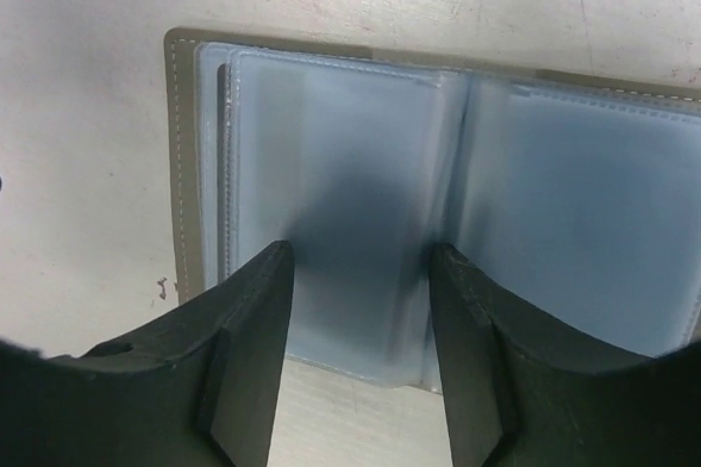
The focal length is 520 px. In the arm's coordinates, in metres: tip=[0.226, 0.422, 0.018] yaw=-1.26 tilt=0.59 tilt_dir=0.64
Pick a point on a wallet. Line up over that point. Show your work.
Wallet: at (364, 153)
Going straight down, the gripper lands at: (359, 250)
Gap right in the image ≈ 0.003 m
Gap up in the image ≈ 0.031 m
Image right, in the arm's axes = (cos(yaw), sin(yaw)) = (cos(-1.26), sin(-1.26)) = (0.306, -0.952)
Image up, in the arm's axes = (-sin(yaw), cos(yaw)) = (0.952, 0.306)
Move = gap right × image right + gap up × image up = 0.003 × (0.306, -0.952) + 0.031 × (0.952, 0.306) = (0.030, 0.007) m
New position = tip + move = (0.226, 0.422) + (0.030, 0.007) = (0.256, 0.429) m
Distance to move = √(0.030² + 0.007²) = 0.031 m
Already lined up (within 0.02 m)? 0.031 ≥ 0.02, so no
